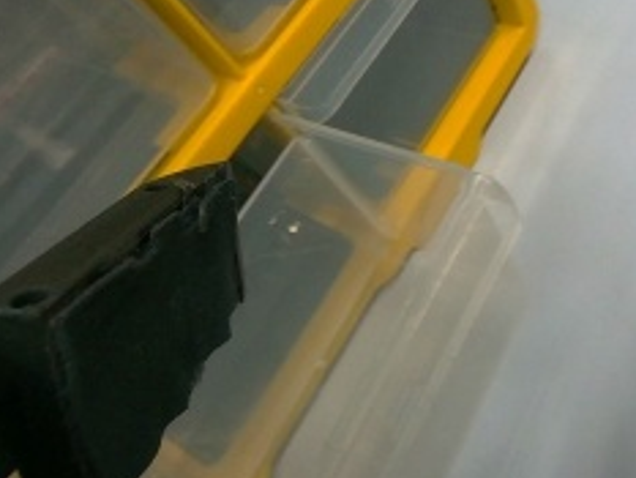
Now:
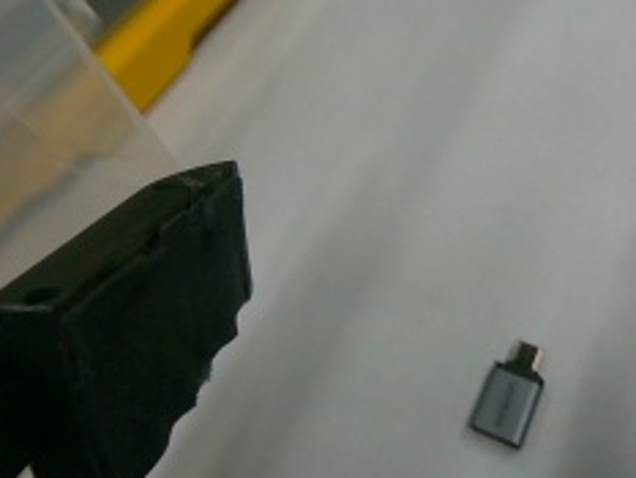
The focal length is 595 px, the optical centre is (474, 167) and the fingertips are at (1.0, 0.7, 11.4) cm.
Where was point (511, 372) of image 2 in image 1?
out of view
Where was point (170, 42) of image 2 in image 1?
[472, 134]
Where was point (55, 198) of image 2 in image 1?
[390, 286]
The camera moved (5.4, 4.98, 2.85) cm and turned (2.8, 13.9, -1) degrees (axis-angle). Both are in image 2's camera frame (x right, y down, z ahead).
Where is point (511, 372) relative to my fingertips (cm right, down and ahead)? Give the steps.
In image 1: out of view, so can't triangulate
Depth by eye ~ 15.9 cm
Right of the camera = (x - centre x) * depth / focal length = (511 - 474) * 15.9 / 595 = 1.0 cm
Down from the camera = (y - centre y) * depth / focal length = (372 - 167) * 15.9 / 595 = 5.5 cm
Offset = (right, down, depth) - fingertips = (1.0, 5.5, 15.9) - (1.0, 0.7, 11.4) = (0.0, 4.8, 4.5) cm
Would the fingertips close on that exact spot? no
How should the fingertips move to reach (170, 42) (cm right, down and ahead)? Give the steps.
In image 1: (472, 134)
Lens distortion: small
Corrected for the turn = (472, 134) rotated by (-2.8, -13.9, 1) degrees = (325, 161)
Parallax in x = 325 - 170 = 155 px
Pixels from centre = 325 - 474 = -149 px
Depth = (focal length * move right - pixels from centre * move ahead) / parallax = (595 * 5.4 - (-149) * 2.85) / 155 = (3213 - (-424.65)) / 155 = 3637.65 / 155 = 23.5 cm
Right of the camera = (x - centre x) * depth / focal length = (170 - 474) * 23.5 / 595 = -12.0 cm
Down from the camera = (y - centre y) * depth / focal length = (42 - 167) * 23.5 / 595 = -4.9 cm
Offset = (right, down, depth) - fingertips = (-12.0, -4.9, 23.5) - (1.0, 0.7, 11.4) = (-13.0, -5.6, 12.1) cm
Would the fingertips close on that exact spot? no
